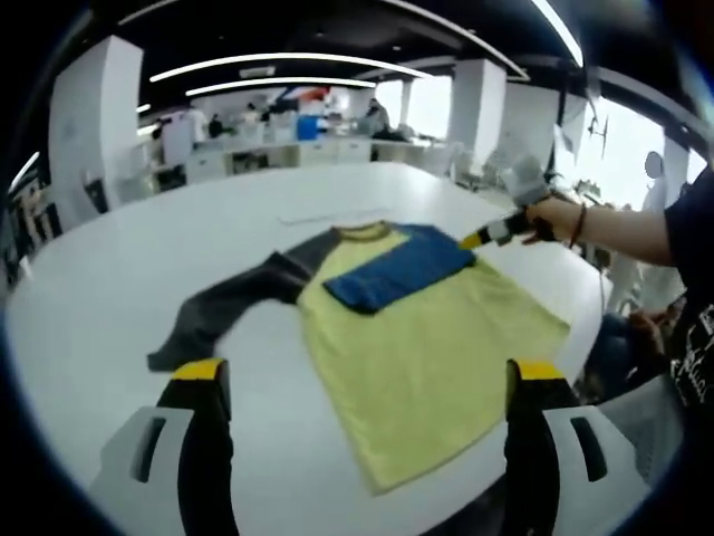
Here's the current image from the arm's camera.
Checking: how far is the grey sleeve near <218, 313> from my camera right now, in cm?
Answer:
26.7 centimetres
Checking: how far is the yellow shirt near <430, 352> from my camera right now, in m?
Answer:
0.259 metres
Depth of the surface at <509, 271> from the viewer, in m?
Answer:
0.414 metres
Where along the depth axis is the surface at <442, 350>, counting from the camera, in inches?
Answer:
10.3 inches
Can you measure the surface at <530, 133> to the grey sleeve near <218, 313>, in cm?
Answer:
515.9 centimetres
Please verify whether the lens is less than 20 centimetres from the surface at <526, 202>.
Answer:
No
